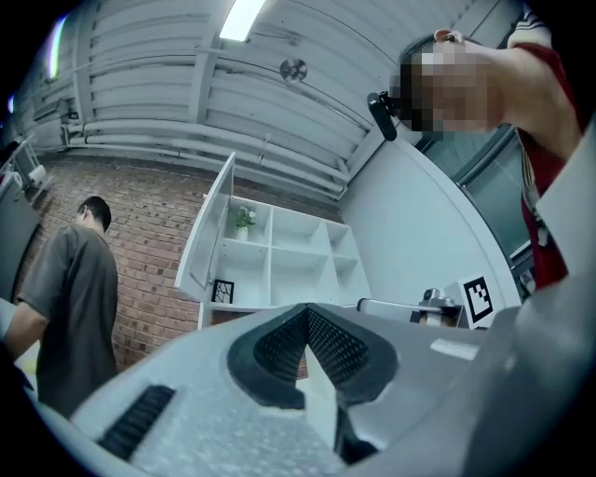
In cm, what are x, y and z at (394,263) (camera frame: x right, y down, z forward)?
(79.7, 22.5, 104.5)

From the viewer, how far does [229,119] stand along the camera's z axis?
1.142 meters

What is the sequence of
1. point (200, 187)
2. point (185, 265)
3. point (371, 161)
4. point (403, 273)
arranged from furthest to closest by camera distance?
point (371, 161)
point (200, 187)
point (403, 273)
point (185, 265)

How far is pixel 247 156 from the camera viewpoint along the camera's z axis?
3.877 ft

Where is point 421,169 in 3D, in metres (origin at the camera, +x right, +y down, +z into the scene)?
(1.021, -0.568, 0.894)

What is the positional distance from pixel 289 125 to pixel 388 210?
1.352 meters

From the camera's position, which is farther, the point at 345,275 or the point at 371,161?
the point at 371,161

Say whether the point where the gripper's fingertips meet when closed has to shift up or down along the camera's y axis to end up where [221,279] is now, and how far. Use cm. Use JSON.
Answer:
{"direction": "down", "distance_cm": 20.2}

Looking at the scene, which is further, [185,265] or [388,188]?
[388,188]

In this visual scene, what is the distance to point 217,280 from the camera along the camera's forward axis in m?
0.720

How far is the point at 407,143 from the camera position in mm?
1003

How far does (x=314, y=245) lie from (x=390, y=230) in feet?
2.334

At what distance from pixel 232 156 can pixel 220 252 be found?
0.536m

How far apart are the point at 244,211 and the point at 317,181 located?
91.8cm

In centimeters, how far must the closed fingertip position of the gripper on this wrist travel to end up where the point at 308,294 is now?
93.6

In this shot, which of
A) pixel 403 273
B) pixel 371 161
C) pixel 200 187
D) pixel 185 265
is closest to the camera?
pixel 185 265

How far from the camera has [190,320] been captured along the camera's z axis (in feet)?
2.007

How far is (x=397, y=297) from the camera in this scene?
37.46 inches

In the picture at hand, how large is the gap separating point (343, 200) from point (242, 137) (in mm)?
1418

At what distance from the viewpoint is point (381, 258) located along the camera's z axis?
1.175 metres

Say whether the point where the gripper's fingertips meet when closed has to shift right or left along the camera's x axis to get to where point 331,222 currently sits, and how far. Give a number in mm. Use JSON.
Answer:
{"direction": "right", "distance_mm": 256}

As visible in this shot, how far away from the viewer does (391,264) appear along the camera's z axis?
107.0 cm

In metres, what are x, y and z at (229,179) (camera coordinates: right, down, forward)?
(-0.357, -0.292, 0.643)

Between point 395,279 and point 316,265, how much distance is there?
26.81 inches

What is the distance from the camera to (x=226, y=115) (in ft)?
3.624

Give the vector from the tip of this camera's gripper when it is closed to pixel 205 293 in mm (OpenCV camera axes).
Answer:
(-391, 180, 374)

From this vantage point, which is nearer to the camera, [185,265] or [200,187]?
[185,265]
